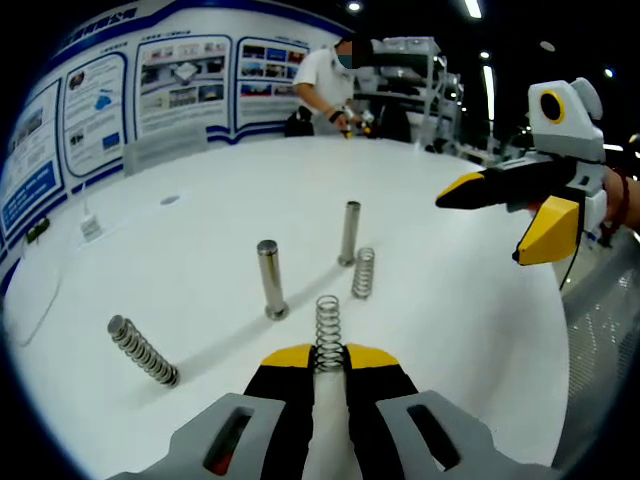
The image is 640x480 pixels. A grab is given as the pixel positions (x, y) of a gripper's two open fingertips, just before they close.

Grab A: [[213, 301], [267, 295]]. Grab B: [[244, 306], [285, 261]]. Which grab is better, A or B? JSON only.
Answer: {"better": "B", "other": "finger_hits_object"}

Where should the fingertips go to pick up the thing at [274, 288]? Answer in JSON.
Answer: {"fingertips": [[245, 288], [298, 280]]}

